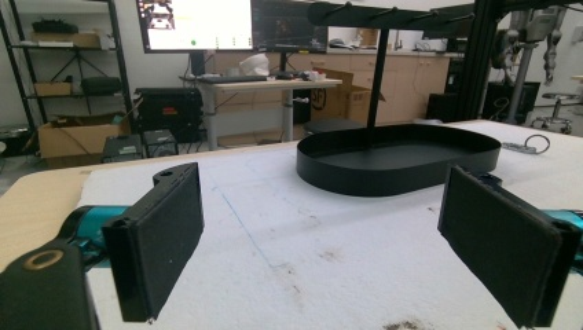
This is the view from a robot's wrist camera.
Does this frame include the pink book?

no

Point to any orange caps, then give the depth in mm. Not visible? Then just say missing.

missing

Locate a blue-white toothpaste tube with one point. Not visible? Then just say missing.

missing

